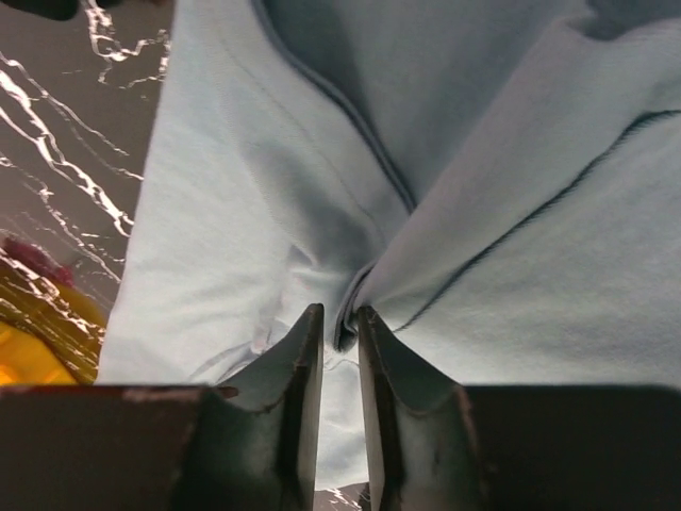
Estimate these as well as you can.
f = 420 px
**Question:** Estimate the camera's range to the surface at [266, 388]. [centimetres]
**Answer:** 7.7

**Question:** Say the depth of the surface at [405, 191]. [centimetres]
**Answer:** 14.4

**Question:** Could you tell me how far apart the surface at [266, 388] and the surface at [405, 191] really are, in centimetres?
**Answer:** 8.9

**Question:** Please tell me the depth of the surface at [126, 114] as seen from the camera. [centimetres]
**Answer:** 18.7

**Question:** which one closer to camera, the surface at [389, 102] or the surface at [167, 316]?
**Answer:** surface at [389, 102]

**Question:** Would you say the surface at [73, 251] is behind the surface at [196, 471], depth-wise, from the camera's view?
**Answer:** Yes

